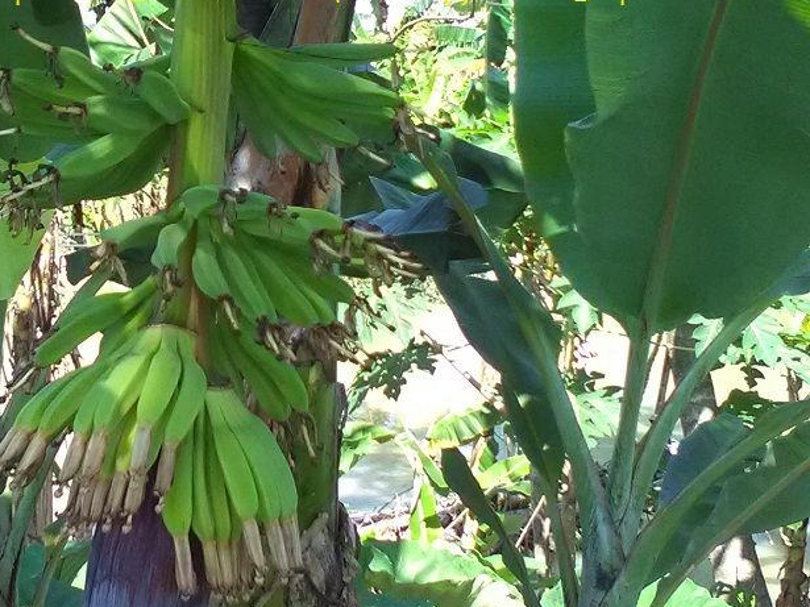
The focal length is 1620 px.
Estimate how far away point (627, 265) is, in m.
1.828
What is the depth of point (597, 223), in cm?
180.5
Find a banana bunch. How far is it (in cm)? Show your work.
Location: (165, 453)
Opposite edges: (49, 385), (299, 547)
Span in pixels = √((299 - 49)² + (547 - 385)²) = 298 px
Actual span ≈ 19.5 cm
Distance = focal length · actual span / span in pixels = 1620 · 19.5 / 298 = 106.0 cm
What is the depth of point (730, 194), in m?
1.769
